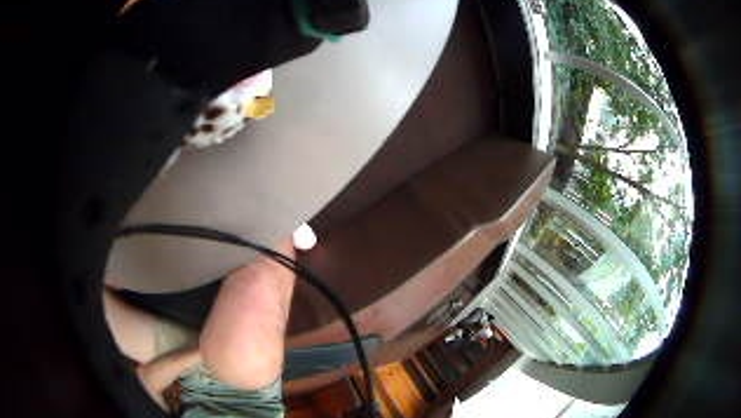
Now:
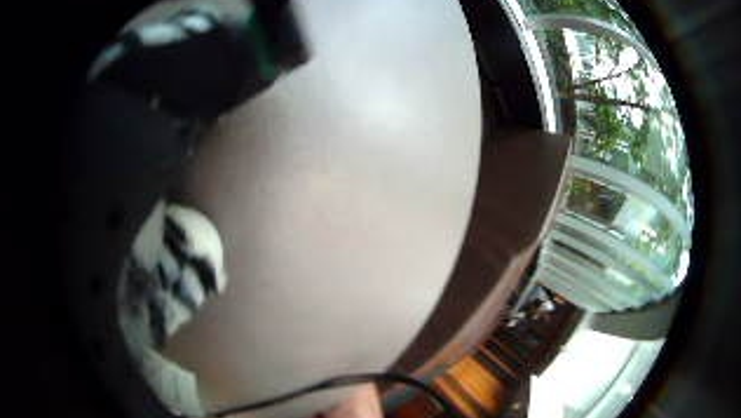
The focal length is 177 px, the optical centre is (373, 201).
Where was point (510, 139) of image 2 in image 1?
[496, 141]
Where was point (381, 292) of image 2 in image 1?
[366, 43]
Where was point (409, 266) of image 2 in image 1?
[392, 41]
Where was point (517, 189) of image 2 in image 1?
[491, 174]
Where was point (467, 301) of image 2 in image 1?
[419, 254]
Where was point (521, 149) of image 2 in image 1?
[505, 149]
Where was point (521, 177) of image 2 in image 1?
[498, 167]
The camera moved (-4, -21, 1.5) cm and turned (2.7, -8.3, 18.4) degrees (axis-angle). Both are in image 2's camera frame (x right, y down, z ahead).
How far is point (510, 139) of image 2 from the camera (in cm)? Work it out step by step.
In image 1: (496, 141)
Lens distortion: too large to triangulate
Depth ≈ 76.8 cm
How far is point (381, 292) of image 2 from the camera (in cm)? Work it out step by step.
In image 1: (366, 43)
Lens distortion: too large to triangulate
Depth ≈ 12.9 cm
